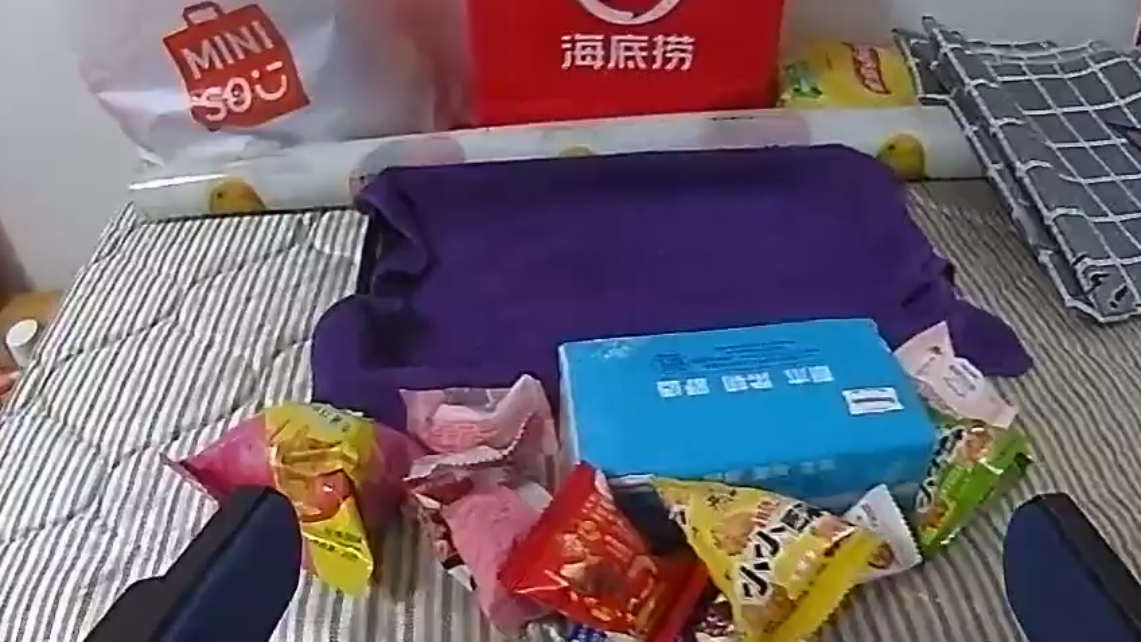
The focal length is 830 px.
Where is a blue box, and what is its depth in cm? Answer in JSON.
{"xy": [812, 408], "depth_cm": 34.8}
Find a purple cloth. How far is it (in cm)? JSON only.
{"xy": [490, 261], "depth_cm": 51.8}
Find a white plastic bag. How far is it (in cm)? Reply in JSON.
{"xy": [221, 19], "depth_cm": 48.7}
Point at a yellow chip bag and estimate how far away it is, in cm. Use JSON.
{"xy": [782, 560], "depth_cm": 26.8}
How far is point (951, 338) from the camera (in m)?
0.436
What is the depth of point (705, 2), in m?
0.574
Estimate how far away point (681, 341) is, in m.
0.380
